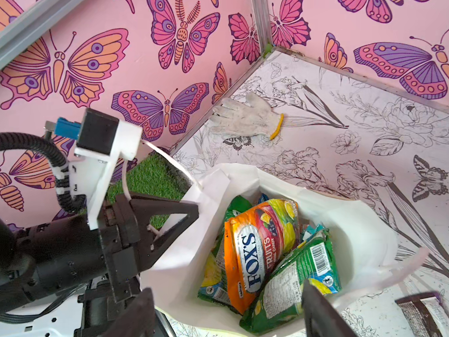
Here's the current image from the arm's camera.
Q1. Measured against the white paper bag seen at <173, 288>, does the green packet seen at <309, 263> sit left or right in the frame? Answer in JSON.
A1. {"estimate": "right"}

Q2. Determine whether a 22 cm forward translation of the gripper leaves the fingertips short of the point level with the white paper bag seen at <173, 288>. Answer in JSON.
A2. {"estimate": false}

